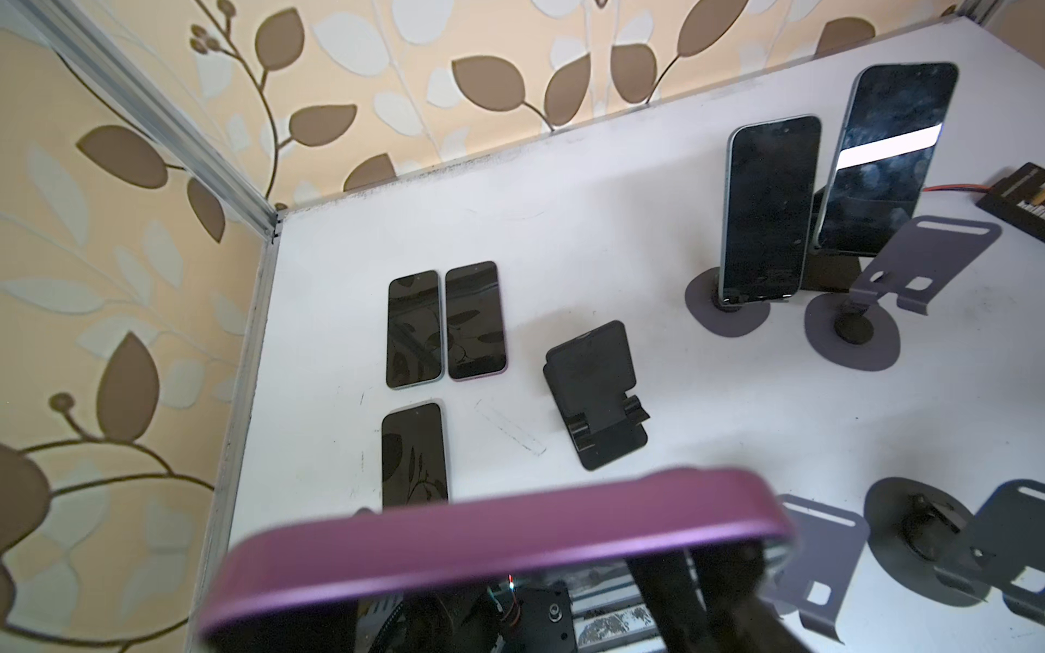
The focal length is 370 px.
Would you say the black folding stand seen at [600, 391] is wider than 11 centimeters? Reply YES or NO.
NO

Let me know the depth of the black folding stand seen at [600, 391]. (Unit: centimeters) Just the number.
31.4

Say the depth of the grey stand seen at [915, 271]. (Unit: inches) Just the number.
12.3

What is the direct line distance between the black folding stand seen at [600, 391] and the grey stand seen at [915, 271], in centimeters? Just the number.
28.6

